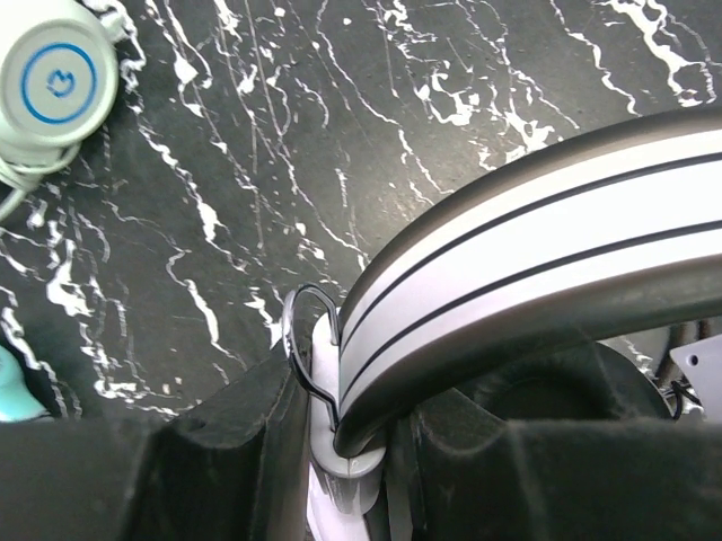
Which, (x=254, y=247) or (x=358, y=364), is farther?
(x=254, y=247)

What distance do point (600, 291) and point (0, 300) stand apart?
0.43 metres

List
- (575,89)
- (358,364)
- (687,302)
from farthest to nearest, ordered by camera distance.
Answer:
(575,89)
(358,364)
(687,302)

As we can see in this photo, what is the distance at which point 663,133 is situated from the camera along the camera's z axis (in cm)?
7.5

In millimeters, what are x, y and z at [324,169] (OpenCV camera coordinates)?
(-26, -70, 341)

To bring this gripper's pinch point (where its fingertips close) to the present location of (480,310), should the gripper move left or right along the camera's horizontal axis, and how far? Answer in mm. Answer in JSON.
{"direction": "right", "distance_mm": 22}

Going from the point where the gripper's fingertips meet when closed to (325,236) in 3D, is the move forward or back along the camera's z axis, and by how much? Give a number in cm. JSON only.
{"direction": "forward", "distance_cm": 19.2}

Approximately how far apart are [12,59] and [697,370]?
1.214ft

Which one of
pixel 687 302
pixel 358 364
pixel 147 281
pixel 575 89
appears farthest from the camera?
pixel 147 281

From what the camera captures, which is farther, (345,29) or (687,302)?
(345,29)

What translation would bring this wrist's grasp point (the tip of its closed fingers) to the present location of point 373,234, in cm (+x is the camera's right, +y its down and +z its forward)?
(1.3, -4.4, 18.9)

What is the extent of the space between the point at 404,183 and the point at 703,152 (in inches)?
10.55

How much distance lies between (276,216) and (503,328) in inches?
11.37

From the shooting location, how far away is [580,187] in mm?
75

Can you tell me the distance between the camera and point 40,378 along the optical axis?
367 mm

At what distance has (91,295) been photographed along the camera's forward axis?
0.36 metres

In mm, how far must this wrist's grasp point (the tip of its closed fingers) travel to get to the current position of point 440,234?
69

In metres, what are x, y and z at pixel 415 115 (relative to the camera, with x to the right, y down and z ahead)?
(0.037, -0.106, 0.334)

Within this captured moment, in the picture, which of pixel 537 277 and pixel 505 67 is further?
pixel 505 67

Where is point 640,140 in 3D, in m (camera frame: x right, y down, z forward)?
(0.043, -0.020, 0.075)

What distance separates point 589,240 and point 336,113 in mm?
294

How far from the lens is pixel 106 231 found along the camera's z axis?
14.16 inches

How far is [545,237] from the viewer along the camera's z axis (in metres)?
0.07

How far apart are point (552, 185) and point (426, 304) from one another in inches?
1.09

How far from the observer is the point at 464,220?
86mm

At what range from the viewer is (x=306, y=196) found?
1.124 feet

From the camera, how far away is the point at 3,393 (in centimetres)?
32.4
